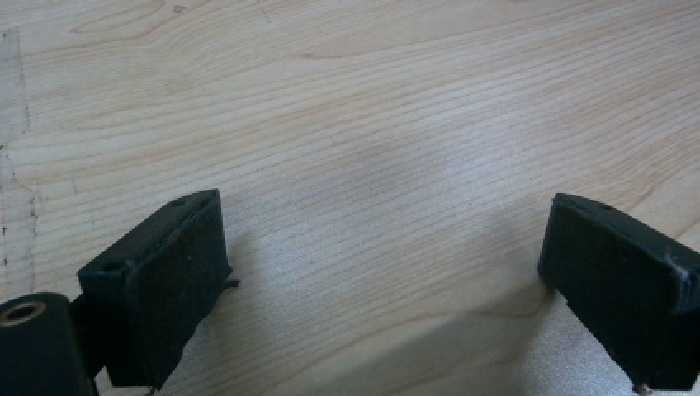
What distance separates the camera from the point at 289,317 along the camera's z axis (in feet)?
0.397

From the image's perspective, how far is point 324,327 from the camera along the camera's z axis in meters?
0.120

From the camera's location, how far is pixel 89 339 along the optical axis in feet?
0.208

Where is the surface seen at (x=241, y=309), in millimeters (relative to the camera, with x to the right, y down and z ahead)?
(-37, 38, 121)

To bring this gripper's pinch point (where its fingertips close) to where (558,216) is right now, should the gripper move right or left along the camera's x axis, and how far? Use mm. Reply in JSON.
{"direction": "right", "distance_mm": 46}

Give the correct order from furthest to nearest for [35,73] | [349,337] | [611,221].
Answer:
[35,73] > [349,337] > [611,221]

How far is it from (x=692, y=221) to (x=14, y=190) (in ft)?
0.851

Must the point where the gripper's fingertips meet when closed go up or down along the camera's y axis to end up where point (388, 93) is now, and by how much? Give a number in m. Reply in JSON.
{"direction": "up", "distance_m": 0.053}

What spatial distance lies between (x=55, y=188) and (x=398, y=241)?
12.9cm

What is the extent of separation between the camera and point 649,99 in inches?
6.36

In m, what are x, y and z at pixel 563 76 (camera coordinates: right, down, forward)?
(0.098, -0.056, 0.164)

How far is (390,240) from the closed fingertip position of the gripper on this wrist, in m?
0.021

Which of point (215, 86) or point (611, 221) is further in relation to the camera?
point (215, 86)

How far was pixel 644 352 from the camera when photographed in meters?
0.071

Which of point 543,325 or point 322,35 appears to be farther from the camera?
point 322,35

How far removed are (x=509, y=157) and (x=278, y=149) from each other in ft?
0.309

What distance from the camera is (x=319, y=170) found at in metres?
0.141

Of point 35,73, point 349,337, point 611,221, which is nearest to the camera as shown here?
point 611,221

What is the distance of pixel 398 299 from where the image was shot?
124 mm

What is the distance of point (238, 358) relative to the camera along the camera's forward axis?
116 millimetres

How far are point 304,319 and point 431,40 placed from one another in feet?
0.445

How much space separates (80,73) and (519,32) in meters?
0.201

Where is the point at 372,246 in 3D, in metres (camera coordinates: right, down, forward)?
(0.008, 0.018, 0.131)

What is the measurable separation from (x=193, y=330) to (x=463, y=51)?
157 mm

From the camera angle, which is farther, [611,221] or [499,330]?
[499,330]

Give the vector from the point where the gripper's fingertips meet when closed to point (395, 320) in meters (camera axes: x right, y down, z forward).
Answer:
(0.006, 0.034, 0.008)

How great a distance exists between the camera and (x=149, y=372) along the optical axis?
6.7 centimetres
